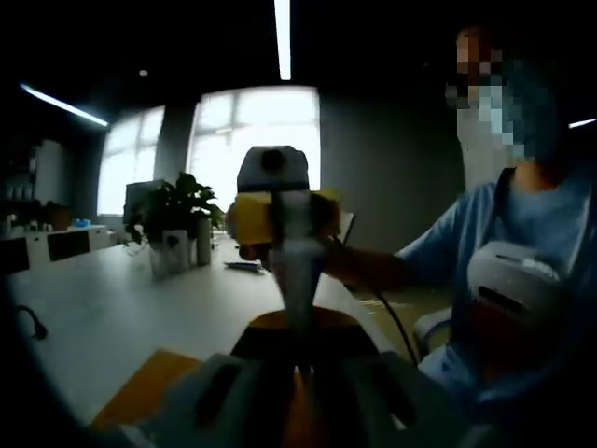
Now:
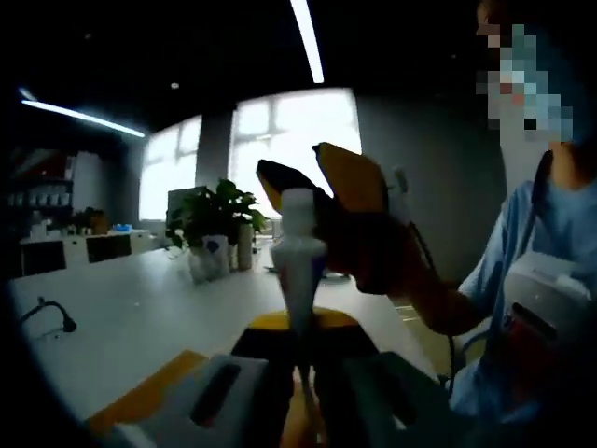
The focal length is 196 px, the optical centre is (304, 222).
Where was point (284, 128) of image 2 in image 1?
[245, 122]
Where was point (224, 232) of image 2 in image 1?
[183, 227]
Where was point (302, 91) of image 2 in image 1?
[268, 87]
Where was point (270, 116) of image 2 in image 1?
[232, 109]
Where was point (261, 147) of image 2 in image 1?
[221, 141]
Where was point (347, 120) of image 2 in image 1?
[309, 118]
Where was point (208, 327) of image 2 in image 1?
[175, 324]
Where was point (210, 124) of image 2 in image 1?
[172, 116]
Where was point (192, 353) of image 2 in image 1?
[167, 352]
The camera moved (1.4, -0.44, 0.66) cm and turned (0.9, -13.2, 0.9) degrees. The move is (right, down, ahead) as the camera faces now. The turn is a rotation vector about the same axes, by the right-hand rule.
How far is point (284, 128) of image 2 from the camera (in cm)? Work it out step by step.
In image 1: (245, 122)
Lens distortion: too large to triangulate
Estimated depth ≈ 241.0 cm
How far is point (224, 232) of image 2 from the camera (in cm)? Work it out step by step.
In image 1: (183, 227)
Lens distortion: too large to triangulate
Estimated depth ≈ 70.6 cm
